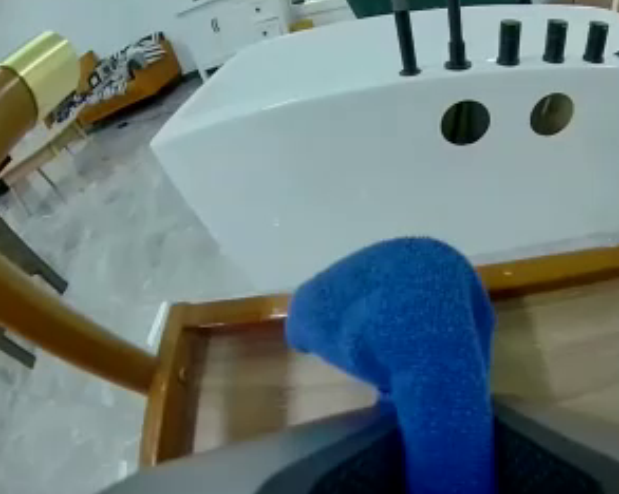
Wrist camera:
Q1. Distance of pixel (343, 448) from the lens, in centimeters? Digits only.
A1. 7.1

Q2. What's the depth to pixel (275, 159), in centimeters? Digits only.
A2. 71.7

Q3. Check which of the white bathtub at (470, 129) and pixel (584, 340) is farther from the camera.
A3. white bathtub at (470, 129)

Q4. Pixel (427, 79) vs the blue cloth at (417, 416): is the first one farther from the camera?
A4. yes

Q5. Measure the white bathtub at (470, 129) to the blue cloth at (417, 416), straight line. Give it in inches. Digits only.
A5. 26.5

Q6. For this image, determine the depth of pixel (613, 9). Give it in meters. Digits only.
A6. 1.289

